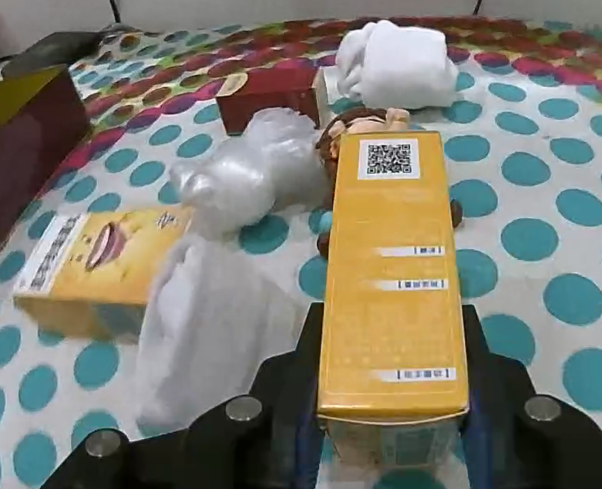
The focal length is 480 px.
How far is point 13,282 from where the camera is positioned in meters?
0.239

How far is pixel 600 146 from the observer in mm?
207

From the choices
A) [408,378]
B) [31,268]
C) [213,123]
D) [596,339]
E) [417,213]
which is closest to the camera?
[408,378]

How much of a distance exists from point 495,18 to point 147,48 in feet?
1.143

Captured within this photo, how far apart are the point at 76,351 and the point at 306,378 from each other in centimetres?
14.6

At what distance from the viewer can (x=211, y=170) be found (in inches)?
8.15

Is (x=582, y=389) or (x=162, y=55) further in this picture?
(x=162, y=55)

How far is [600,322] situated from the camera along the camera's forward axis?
0.145m

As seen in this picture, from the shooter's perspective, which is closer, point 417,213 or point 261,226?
point 417,213

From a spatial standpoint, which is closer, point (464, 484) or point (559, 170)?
point (464, 484)

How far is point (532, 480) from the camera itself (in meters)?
0.065

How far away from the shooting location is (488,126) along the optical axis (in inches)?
9.40

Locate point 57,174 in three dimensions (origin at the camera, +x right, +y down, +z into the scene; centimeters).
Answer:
(-17.9, -4.5, 31.0)

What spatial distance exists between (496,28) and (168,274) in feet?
1.047

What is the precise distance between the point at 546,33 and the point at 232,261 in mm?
315

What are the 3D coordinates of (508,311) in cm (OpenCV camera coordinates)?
(7.5, 2.6, 16.1)

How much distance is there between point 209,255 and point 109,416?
0.084 m

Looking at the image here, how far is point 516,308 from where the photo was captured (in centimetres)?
16.0

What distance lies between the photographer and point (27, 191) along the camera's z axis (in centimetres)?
28.7

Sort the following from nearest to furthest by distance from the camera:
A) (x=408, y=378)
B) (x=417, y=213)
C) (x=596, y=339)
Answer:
(x=408, y=378)
(x=417, y=213)
(x=596, y=339)

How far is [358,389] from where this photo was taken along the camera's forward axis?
0.091m

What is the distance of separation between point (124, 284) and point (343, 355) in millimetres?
110

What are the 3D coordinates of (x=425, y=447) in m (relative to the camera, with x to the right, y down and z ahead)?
(0.027, 0.048, 0.101)
